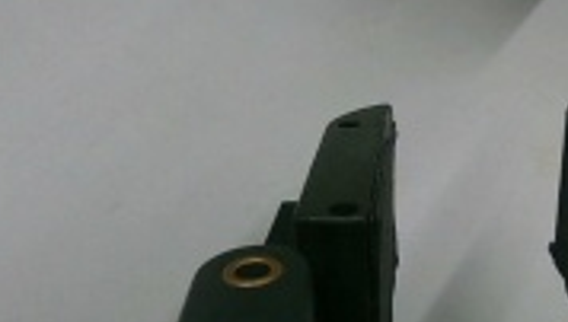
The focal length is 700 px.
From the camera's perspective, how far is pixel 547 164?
150mm

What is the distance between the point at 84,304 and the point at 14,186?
31 mm

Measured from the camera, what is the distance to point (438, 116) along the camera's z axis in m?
0.159

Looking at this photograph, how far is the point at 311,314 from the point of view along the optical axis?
2.86 inches

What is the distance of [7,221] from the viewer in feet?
0.480

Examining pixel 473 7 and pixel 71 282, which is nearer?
pixel 71 282

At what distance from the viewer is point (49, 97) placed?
0.164 metres

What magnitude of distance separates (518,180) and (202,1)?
0.294 ft

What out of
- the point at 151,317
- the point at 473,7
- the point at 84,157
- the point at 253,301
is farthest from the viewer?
the point at 473,7

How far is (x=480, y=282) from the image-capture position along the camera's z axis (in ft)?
0.440

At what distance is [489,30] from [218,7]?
6.8 centimetres

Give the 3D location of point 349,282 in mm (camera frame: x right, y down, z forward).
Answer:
(8, 14, 81)

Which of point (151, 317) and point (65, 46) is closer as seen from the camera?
point (151, 317)

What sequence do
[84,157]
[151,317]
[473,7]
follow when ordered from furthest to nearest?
[473,7] → [84,157] → [151,317]

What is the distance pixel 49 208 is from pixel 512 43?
0.113m

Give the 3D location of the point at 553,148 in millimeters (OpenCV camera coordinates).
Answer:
(62, -3, 152)

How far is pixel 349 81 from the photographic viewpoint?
0.165 metres

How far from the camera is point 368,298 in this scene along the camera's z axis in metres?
0.081

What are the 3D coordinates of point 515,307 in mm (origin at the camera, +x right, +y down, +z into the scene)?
(46, 29, 130)

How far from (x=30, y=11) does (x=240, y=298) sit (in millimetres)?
127

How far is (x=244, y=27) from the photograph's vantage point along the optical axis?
0.577ft
